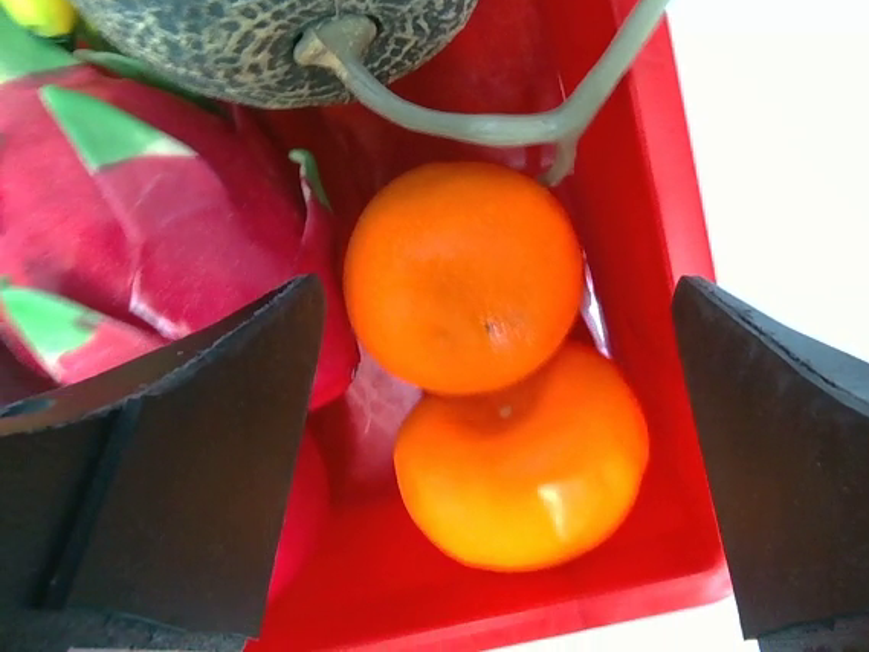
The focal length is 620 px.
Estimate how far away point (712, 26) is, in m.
0.248
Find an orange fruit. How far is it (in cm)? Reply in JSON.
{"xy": [516, 477], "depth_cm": 18.5}
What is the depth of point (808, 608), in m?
0.087
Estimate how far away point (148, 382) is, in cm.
8.1
